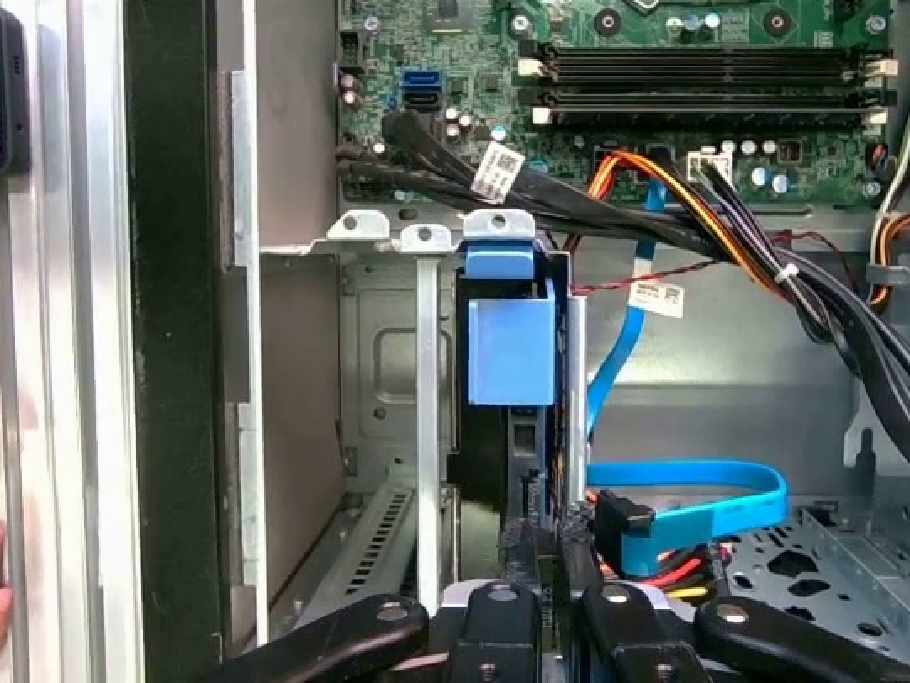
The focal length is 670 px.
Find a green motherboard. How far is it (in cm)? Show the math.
Pixel: (423, 9)
Edges: (343, 40), (887, 40)
Apparent size = 887 - 343 = 544 px
Physical size ≈ 23.8 cm
Depth = focal length × physical size / apparent size = 670 × 23.8 / 544 = 29.3 cm
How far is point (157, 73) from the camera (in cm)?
14.4
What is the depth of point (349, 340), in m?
0.32
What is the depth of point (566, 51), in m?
0.29
